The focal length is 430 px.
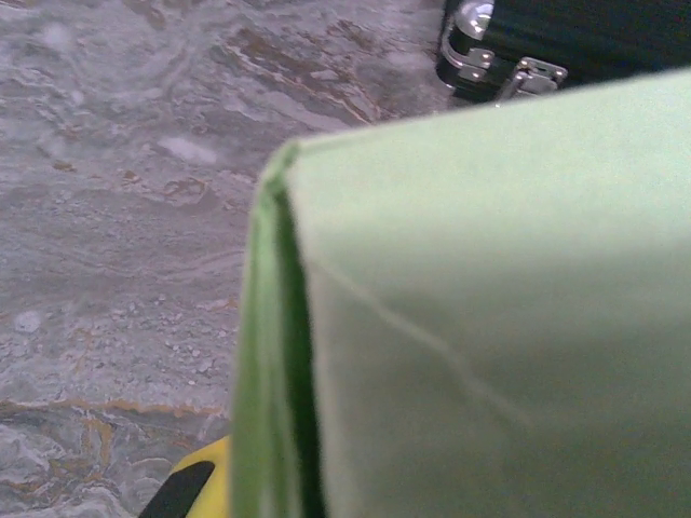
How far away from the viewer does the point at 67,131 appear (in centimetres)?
22.8

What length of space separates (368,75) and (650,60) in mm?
155

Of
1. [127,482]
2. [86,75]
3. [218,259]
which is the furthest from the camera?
[86,75]

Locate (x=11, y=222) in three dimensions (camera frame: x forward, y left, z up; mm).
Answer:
(207, 167, 18)

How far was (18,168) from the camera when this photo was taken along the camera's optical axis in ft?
0.71

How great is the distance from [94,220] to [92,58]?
0.349 feet

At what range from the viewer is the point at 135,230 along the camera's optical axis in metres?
0.21

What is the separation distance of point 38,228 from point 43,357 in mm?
65

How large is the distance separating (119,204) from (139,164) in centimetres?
2.5

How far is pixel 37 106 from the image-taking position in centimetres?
23.1

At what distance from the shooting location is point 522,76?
0.23 meters

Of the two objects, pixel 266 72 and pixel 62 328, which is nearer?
pixel 62 328

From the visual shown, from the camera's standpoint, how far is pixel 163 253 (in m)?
0.21

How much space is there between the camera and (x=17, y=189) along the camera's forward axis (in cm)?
21.3

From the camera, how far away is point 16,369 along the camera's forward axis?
0.606 ft

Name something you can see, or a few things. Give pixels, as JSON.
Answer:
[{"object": "folded card", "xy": [486, 313]}]

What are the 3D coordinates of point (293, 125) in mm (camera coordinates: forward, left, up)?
(249, 34, 79)

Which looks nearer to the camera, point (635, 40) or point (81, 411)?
point (81, 411)
